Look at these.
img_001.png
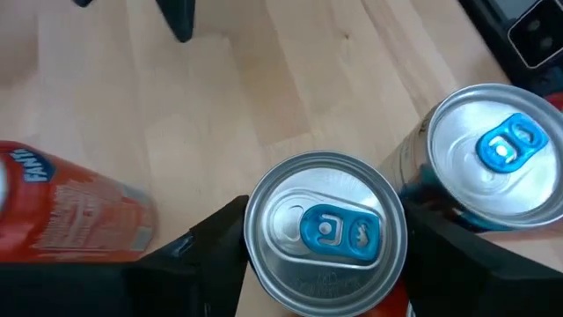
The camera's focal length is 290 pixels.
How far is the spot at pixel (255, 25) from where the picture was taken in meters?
~0.287 metres
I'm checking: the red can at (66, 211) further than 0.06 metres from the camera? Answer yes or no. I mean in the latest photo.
yes
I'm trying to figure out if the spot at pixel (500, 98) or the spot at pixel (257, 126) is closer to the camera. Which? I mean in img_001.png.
the spot at pixel (500, 98)
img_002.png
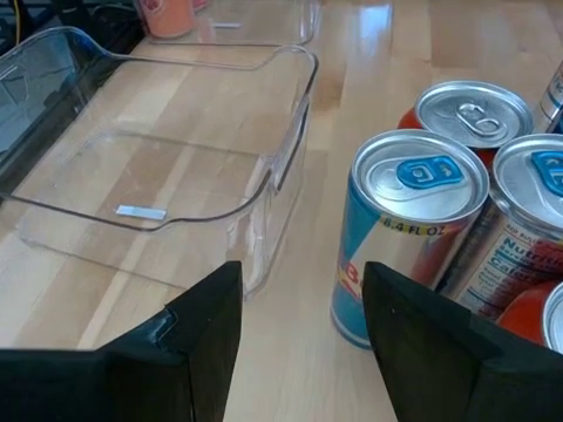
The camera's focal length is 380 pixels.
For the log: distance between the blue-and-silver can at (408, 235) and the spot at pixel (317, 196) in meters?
~0.180 metres
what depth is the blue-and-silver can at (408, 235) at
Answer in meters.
~0.143 metres
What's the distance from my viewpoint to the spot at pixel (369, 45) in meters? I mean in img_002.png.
~0.469 metres
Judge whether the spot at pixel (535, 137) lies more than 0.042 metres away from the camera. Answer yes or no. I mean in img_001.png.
yes
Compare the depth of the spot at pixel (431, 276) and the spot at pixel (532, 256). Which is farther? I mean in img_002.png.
the spot at pixel (431, 276)
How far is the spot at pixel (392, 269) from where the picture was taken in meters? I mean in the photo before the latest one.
~0.085 metres
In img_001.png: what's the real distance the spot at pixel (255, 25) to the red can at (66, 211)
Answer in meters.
~0.235 metres
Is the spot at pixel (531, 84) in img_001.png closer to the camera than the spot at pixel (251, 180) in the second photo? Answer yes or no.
yes
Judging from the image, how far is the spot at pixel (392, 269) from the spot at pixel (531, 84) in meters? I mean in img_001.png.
~0.264 metres
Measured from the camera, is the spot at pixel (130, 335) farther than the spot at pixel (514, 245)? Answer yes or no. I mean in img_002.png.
no
